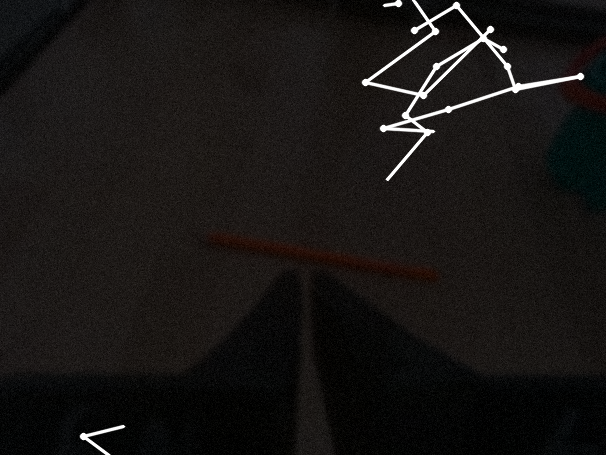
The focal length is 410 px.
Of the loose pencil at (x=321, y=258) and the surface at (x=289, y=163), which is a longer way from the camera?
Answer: The surface at (x=289, y=163).
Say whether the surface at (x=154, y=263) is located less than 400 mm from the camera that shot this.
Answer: Yes.
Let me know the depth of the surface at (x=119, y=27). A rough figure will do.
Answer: 452 mm.
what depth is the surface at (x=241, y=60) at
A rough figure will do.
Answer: 440 mm.
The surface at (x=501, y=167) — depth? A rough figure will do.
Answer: 383 mm.
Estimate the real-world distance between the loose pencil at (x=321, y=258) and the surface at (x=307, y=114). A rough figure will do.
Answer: 167 mm.
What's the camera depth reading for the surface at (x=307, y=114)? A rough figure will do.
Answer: 393 mm.
